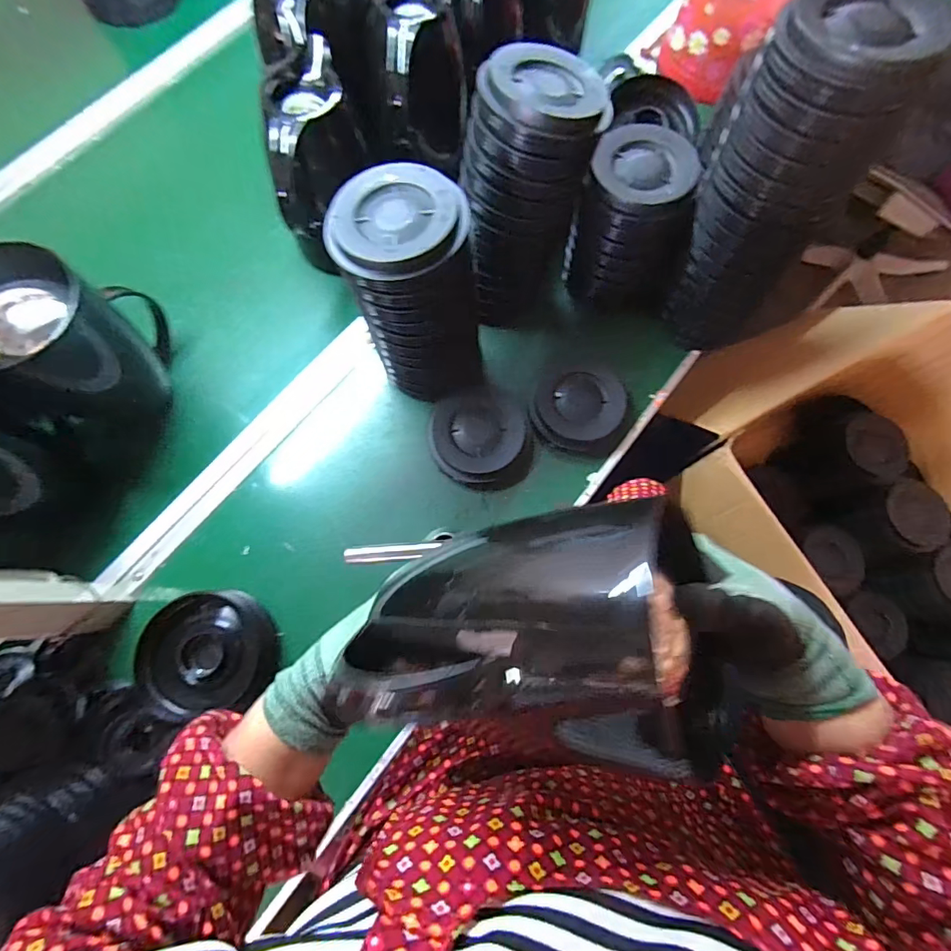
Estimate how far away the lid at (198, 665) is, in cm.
48.2
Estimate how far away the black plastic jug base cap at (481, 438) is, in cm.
55.3
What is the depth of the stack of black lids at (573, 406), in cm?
56.8
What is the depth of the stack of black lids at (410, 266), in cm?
49.1
